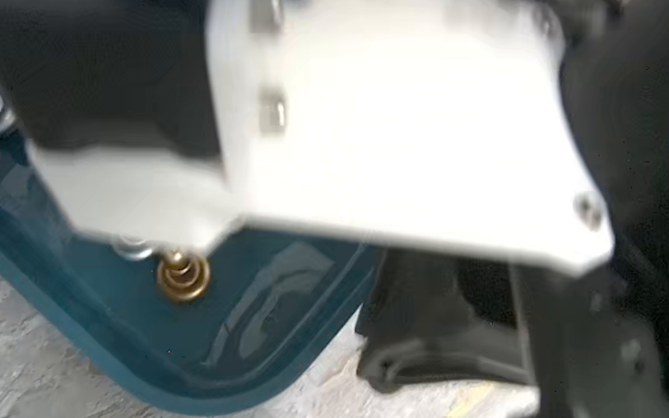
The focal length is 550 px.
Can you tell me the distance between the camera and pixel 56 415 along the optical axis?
24.0cm

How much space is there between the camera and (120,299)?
0.260 m

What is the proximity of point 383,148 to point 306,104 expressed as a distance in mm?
12

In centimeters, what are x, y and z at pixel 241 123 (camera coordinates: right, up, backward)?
(-1.2, 1.0, -7.7)

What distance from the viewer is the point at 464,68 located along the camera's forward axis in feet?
0.282

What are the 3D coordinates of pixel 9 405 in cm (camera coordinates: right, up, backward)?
(-14.4, -8.2, -24.0)

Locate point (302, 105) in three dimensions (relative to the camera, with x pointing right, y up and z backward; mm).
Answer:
(-4, 13, -78)

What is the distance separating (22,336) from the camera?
251 millimetres

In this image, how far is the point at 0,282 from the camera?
0.852 feet

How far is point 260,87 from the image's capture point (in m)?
0.076

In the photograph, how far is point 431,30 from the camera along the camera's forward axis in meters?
0.087

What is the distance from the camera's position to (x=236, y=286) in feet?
0.887

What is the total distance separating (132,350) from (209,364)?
35mm

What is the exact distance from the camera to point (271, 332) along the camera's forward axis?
0.264 meters

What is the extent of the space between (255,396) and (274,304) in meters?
0.079
